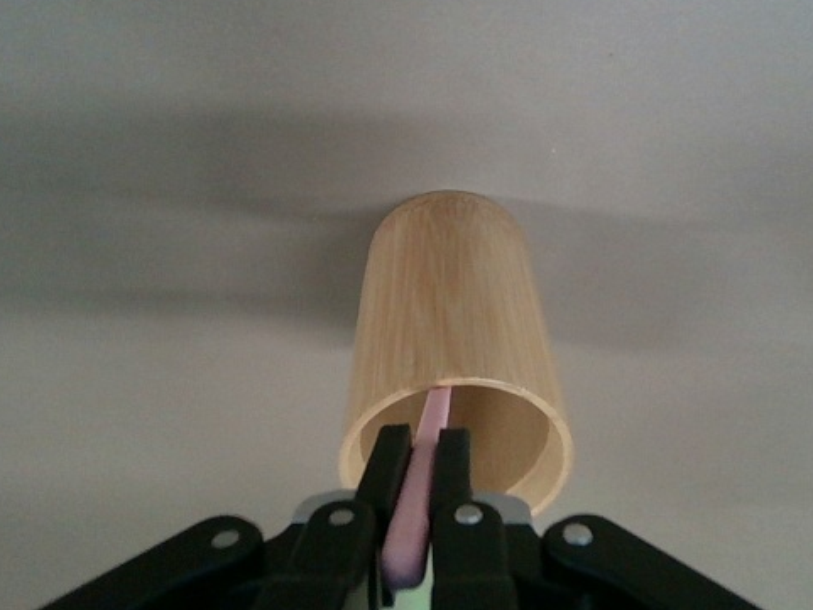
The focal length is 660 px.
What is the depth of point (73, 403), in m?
0.377
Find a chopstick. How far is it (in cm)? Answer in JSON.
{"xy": [411, 506], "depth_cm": 13.1}
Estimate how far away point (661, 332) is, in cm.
35.4
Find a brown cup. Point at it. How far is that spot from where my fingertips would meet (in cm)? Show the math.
Where the fingertips would meet: pixel (424, 458), depth ≈ 16.4 cm
Brown cup: pixel (448, 318), depth ≈ 22.5 cm
Ahead = object depth − fingertip depth = 22.5 − 16.4 = 6.1 cm
Right of the fingertips ≈ 0.4 cm
Down from the fingertips ≈ -2.6 cm
Total distance = √(ahead² + right² + down²) = √(6.1² + 0.4² + (-2.6)²) = 6.6 cm
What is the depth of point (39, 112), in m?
0.278
